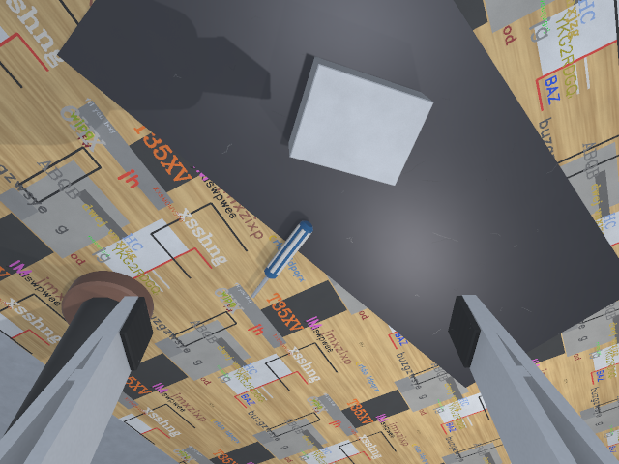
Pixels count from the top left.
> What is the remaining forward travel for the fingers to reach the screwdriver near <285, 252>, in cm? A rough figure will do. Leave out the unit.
25
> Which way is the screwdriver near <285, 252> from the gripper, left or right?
left
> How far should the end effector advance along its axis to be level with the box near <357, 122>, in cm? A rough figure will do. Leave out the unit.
23
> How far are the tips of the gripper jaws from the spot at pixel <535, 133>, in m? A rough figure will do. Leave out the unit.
0.35
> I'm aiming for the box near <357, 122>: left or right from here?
right
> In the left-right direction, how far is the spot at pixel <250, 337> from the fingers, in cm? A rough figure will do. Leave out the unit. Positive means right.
-6
